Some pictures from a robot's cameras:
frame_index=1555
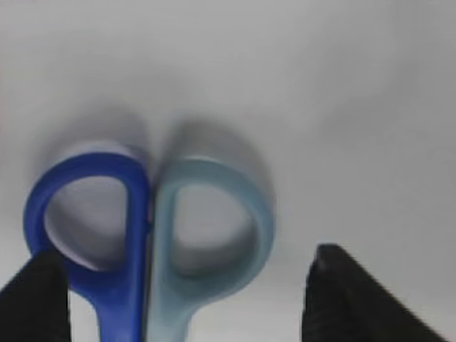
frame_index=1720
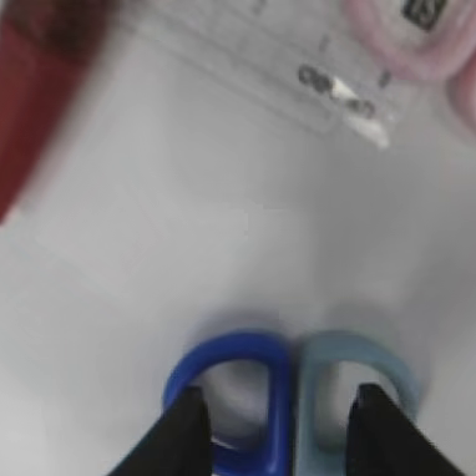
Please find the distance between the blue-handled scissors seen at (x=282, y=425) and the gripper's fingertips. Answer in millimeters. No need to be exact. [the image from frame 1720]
7 millimetres
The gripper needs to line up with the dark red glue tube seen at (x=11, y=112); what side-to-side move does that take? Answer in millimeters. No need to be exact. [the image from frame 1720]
40 millimetres left
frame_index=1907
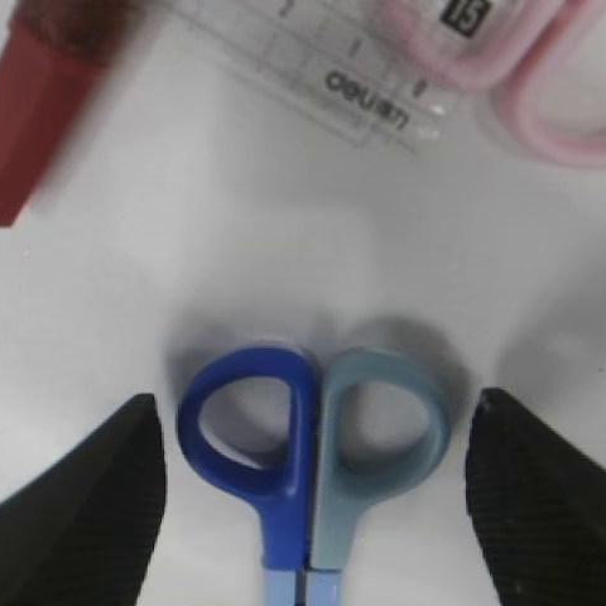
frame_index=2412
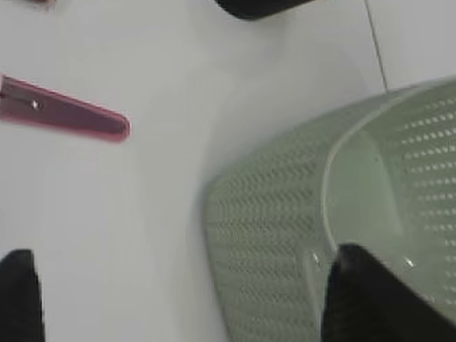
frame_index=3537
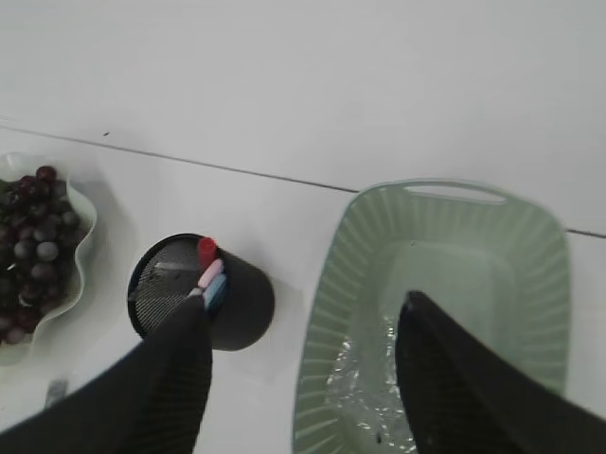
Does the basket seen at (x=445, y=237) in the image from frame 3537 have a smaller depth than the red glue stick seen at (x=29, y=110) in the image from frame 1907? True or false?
False
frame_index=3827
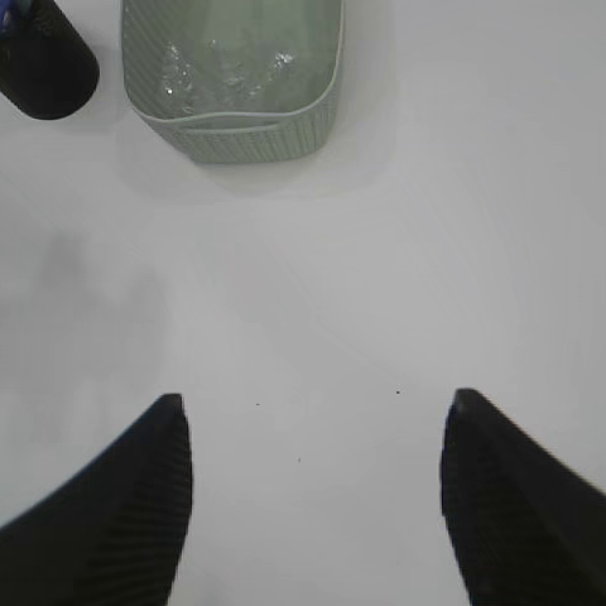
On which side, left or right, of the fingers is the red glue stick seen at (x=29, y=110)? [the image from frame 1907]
Left
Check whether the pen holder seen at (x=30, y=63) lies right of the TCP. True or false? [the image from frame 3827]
False
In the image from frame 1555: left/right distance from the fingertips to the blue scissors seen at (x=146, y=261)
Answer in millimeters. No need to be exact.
7 millimetres left
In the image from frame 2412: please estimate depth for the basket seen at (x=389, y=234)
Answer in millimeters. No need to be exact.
456 millimetres
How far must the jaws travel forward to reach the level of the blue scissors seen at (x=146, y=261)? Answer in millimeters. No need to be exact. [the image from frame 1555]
24 millimetres
